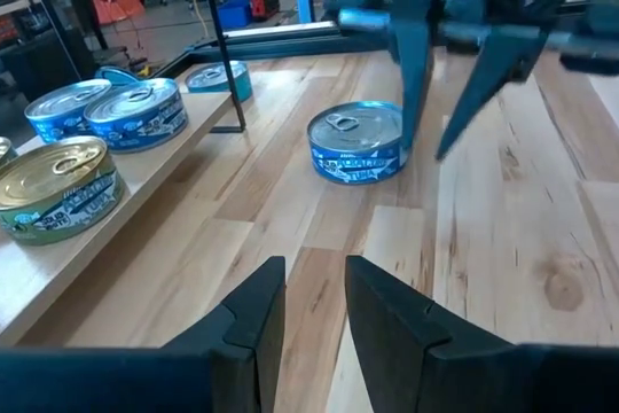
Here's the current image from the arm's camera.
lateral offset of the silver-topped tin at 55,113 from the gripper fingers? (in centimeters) 22.5 cm to the left
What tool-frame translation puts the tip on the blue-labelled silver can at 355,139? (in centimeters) 4.5 cm to the right / 0.7 cm up / 20.0 cm forward
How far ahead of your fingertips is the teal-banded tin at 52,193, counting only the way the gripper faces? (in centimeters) 11.9 cm
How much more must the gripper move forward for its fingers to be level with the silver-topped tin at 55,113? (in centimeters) 25.5 cm
